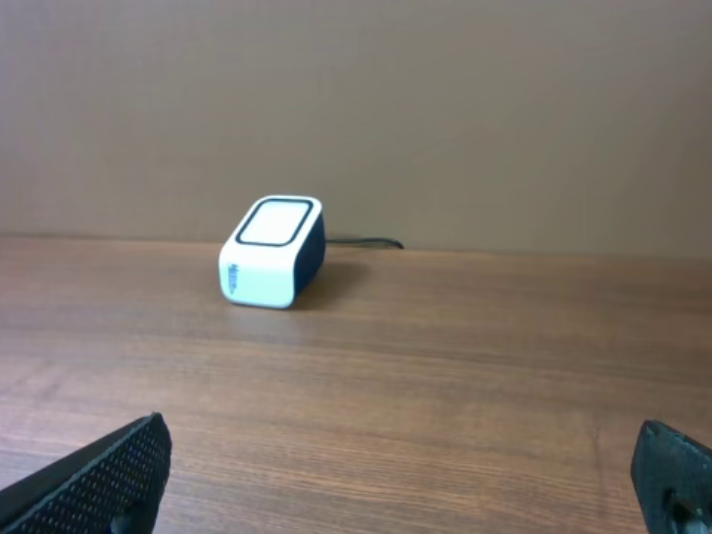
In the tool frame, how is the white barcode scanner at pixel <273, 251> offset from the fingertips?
Left by 136 millimetres / down by 123 millimetres / forward by 388 millimetres
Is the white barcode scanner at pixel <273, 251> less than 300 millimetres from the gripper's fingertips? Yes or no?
No
